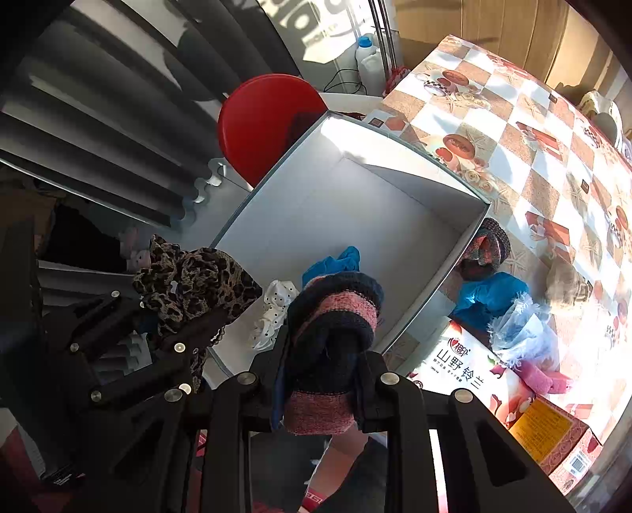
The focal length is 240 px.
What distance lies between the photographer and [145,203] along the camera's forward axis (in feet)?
2.782

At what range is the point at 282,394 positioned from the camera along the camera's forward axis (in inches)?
3.18

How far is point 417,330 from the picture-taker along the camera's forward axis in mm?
271

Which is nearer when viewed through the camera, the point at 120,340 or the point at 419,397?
the point at 419,397

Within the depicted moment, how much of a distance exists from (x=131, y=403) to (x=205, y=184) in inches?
48.45

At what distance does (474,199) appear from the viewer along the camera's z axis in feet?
0.623

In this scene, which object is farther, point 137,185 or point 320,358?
point 137,185

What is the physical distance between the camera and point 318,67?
843 millimetres

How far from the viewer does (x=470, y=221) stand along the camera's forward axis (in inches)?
9.04

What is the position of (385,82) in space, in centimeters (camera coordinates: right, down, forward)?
(27.4, -76.7, 75.0)

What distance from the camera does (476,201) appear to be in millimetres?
192

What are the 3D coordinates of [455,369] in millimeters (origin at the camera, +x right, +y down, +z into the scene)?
(132, 96, 195)

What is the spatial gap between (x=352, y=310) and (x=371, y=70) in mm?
1091

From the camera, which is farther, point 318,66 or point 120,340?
point 318,66

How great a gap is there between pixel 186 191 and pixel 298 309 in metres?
1.177

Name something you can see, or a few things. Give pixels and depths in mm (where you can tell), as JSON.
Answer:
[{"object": "white open box", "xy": [355, 205], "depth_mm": 311}, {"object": "knitted hat", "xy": [488, 246], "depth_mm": 200}, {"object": "leopard-print cloth", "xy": [194, 276], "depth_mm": 138}, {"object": "checked tablecloth", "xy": [513, 130]}, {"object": "blue cloth", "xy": [331, 264], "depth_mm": 240}, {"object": "white dotted cloth", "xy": [273, 311], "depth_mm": 251}]

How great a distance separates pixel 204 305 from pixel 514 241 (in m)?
0.353

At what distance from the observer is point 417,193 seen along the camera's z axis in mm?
275
